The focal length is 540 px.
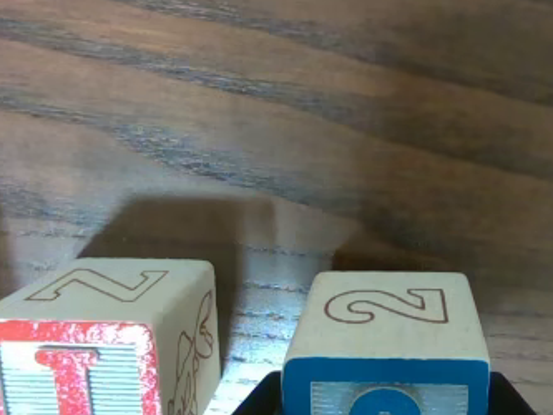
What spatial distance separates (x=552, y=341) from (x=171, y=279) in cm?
7.8

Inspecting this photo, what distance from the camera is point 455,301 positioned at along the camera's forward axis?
0.290 feet

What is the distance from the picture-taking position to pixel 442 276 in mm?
99

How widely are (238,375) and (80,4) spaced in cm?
8.1

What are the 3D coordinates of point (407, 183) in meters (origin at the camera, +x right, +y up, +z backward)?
(0.026, 0.005, -0.104)

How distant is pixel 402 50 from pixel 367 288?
45mm

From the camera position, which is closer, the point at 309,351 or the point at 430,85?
the point at 309,351

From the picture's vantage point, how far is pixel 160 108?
111mm

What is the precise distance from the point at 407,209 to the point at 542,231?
0.028m

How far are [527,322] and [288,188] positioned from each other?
0.057m

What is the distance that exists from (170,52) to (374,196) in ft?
0.157

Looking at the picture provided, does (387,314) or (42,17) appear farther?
(42,17)

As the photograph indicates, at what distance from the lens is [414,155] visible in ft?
0.337

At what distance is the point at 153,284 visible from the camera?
10.4 centimetres

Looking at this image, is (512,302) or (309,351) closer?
(309,351)

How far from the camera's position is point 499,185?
101mm

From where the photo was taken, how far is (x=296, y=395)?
0.077 meters

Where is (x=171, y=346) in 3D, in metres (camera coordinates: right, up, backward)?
(-0.017, -0.023, -0.094)

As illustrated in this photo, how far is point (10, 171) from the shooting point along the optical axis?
12.0cm

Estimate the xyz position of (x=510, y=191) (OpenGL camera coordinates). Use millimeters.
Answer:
(46, 3, -101)

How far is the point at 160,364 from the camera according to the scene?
90 mm
